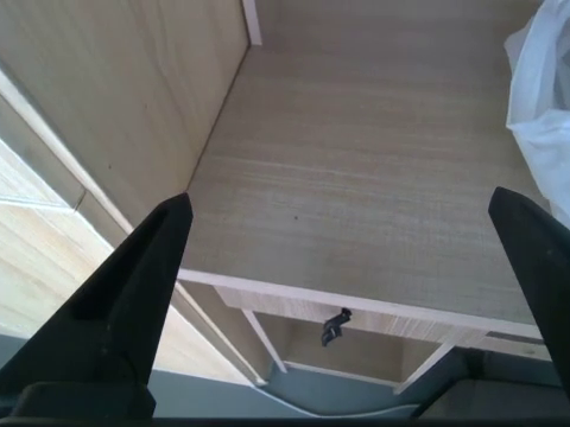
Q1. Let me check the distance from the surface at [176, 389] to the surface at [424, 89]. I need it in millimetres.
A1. 831

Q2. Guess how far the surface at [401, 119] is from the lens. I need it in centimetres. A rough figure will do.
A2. 41

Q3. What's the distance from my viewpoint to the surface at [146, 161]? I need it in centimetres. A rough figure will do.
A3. 31

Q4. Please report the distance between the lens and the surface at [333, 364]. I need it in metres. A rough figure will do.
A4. 0.81

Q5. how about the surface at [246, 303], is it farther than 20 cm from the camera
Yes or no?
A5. yes

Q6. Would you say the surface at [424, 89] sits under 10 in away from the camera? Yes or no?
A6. no

